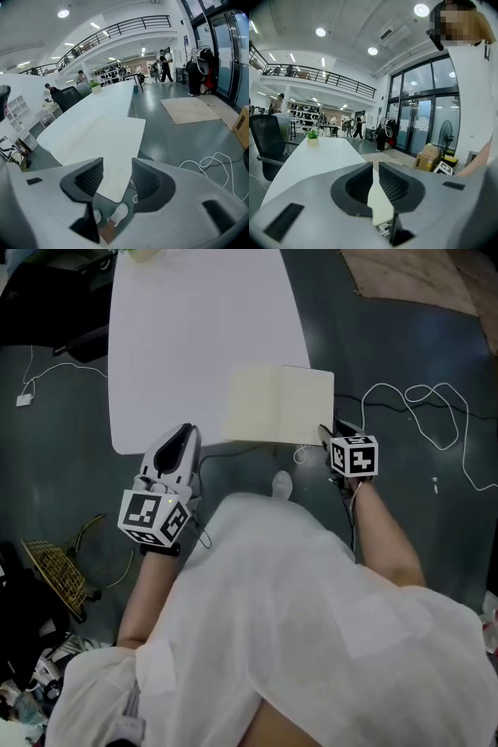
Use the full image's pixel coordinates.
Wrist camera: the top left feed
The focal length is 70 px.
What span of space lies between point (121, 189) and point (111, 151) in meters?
0.076

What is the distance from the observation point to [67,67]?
10.348 ft

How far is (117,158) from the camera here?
0.140 metres

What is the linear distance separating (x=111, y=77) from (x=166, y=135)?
4.652m

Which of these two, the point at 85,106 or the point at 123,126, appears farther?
the point at 85,106

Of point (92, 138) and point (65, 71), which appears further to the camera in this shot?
point (65, 71)

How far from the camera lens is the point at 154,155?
2.616 ft

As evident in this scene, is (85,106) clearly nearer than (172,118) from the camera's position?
Yes

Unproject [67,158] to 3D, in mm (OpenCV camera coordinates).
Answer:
(-151, 92, 151)

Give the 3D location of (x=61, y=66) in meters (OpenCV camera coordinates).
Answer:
(-4.468, -4.223, 3.237)

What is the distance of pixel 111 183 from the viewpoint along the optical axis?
0.108m

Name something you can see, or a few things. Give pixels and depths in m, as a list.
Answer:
- notebook (116, 145): 0.164 m

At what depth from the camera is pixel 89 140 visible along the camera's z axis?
19.0 cm

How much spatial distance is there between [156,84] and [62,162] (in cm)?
420.8

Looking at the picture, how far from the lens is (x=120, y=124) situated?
22.0 centimetres

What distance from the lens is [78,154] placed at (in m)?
0.155

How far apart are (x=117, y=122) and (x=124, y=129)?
0.137 feet

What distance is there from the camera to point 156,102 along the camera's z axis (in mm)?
1831
